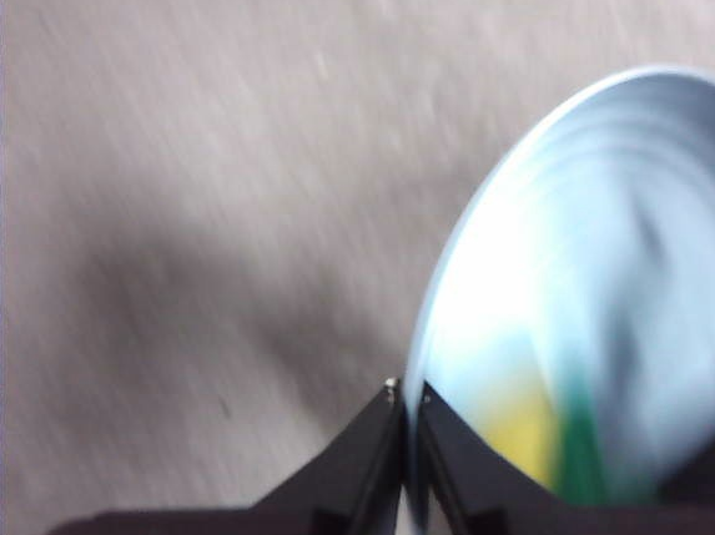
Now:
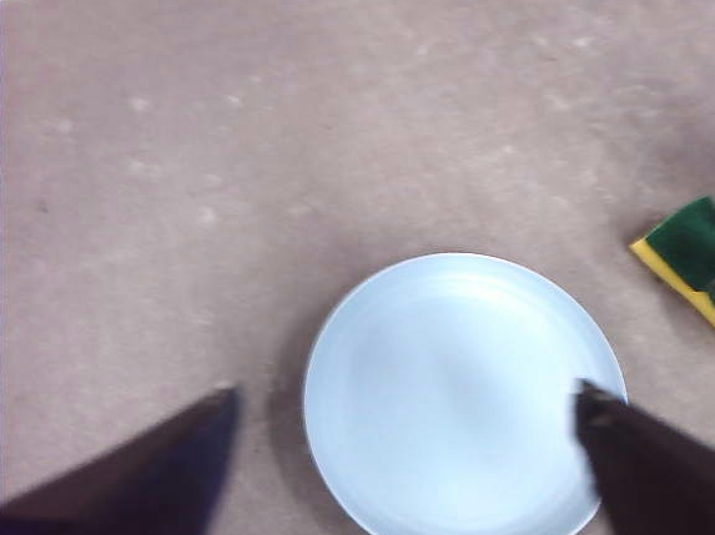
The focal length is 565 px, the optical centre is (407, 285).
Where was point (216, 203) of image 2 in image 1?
out of view
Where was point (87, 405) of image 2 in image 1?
out of view
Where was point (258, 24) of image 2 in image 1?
out of view
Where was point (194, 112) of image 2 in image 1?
out of view
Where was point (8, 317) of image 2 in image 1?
out of view
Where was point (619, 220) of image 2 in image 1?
[456, 166]
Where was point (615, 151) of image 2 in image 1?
[446, 77]
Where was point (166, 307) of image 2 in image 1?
out of view
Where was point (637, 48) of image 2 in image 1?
out of view
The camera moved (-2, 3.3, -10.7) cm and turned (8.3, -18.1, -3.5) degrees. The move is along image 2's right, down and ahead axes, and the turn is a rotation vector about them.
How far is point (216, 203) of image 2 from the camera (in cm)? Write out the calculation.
Same point in image 1: out of view, so can't triangulate
Depth ≈ 45.8 cm
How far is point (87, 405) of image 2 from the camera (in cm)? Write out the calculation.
Same point in image 1: out of view, so can't triangulate
Depth ≈ 37.3 cm
